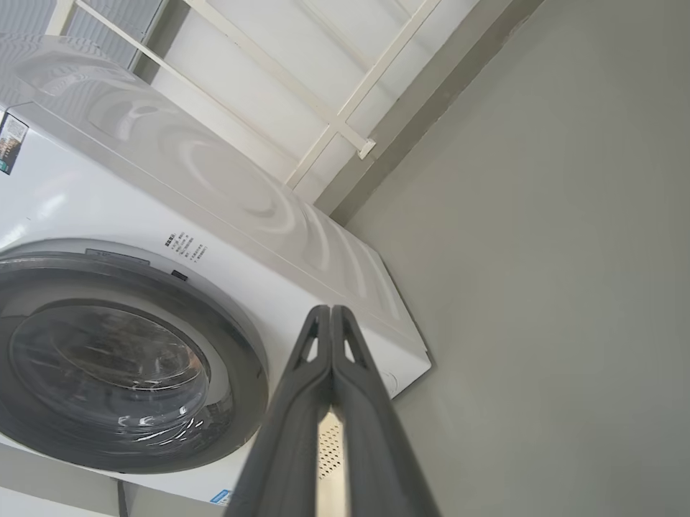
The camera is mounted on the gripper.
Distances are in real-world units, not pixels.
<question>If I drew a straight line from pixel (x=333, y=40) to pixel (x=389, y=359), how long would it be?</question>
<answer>958 millimetres</answer>
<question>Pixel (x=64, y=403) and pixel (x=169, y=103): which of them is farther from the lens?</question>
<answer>pixel (x=169, y=103)</answer>
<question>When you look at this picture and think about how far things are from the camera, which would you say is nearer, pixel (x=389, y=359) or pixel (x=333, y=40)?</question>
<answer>pixel (x=389, y=359)</answer>
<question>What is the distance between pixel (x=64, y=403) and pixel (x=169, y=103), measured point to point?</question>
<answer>557 millimetres</answer>
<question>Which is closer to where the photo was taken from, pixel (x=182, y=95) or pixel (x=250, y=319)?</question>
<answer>pixel (x=250, y=319)</answer>
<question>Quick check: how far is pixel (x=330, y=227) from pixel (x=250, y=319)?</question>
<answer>325 millimetres</answer>
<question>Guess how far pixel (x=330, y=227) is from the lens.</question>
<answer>753 millimetres</answer>
